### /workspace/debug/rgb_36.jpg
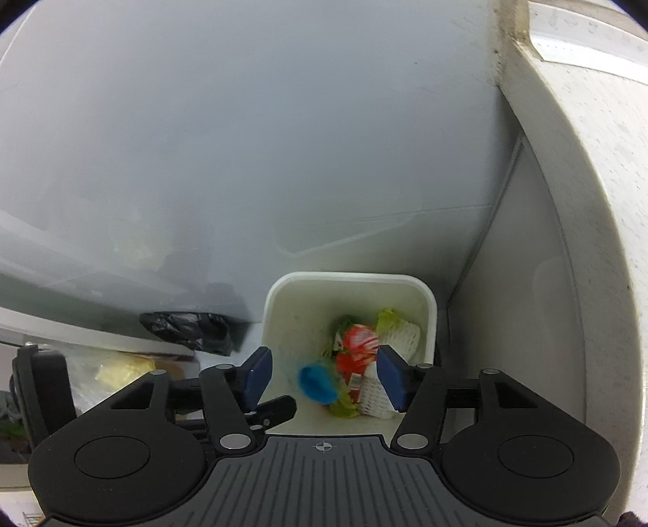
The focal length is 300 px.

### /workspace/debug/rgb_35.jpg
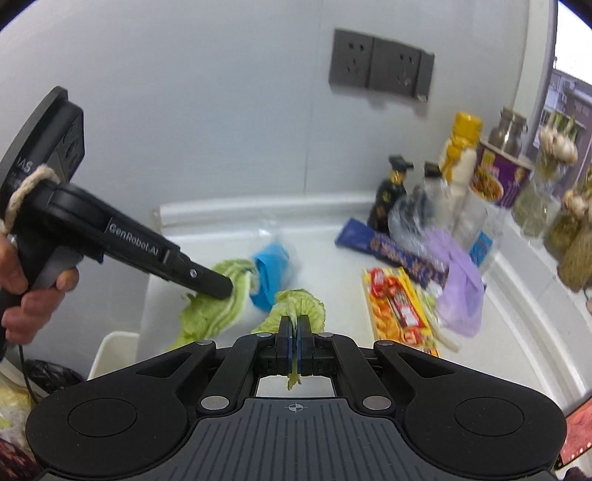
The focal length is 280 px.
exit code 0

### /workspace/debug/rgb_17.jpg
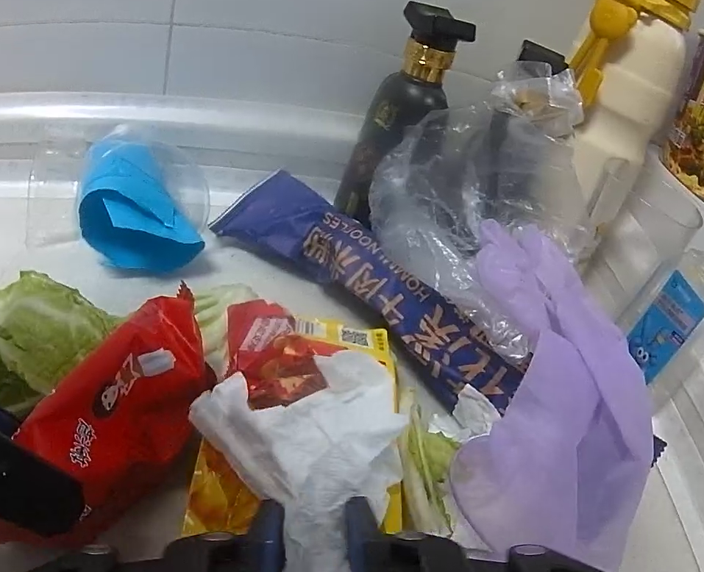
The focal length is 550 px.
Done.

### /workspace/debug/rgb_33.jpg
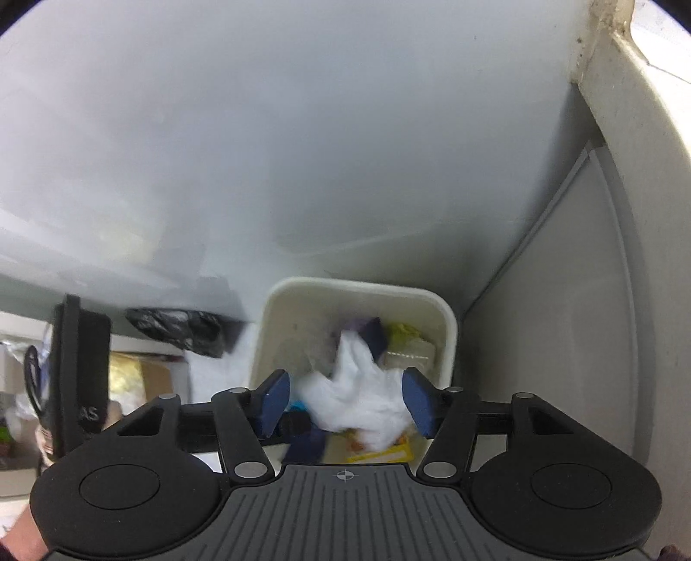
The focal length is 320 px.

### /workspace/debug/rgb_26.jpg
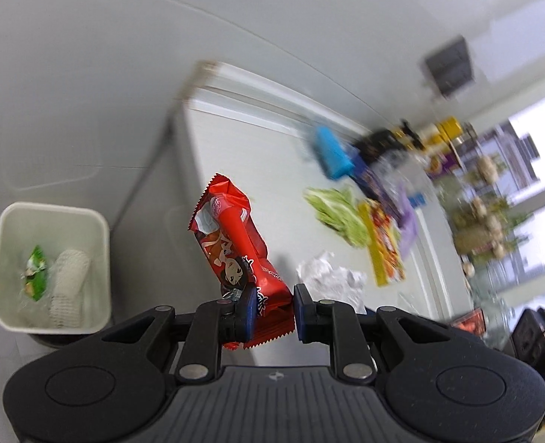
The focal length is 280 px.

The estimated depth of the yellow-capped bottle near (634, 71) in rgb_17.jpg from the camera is 25 cm.
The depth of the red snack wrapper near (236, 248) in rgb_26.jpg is 15 cm.
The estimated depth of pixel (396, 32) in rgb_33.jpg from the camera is 13 cm.
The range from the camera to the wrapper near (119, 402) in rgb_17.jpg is 16 cm.
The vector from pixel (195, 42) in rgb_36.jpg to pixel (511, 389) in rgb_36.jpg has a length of 20 cm.
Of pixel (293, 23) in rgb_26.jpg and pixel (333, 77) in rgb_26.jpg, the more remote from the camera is pixel (333, 77) in rgb_26.jpg.
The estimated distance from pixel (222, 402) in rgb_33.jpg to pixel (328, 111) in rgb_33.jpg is 19 cm.
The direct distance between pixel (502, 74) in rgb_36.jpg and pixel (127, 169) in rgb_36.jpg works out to 27 cm.
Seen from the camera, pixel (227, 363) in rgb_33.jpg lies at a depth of 78 cm.
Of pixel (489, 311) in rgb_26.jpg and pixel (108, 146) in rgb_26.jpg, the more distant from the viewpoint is pixel (489, 311) in rgb_26.jpg.
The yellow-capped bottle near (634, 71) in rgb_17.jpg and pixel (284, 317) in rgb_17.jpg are 22 cm apart.
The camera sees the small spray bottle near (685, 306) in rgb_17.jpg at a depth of 24 cm.
